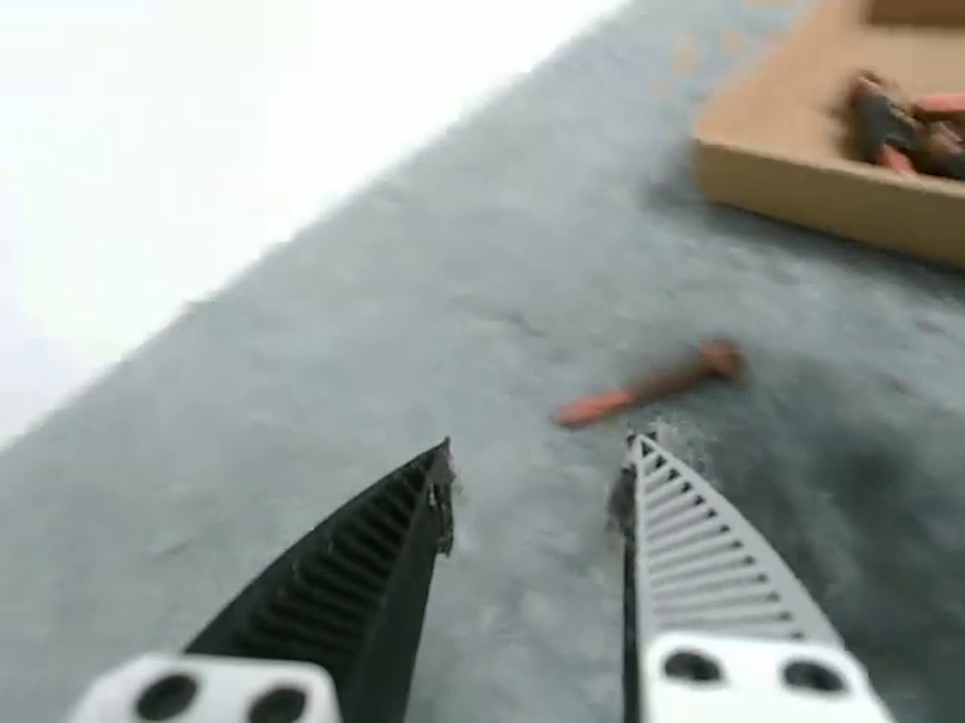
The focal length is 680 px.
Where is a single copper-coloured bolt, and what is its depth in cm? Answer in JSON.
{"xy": [649, 386], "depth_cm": 27.1}
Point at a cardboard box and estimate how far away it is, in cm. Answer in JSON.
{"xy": [814, 189], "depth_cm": 27.5}
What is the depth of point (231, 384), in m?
0.377
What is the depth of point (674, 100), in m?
0.379
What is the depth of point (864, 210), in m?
0.266
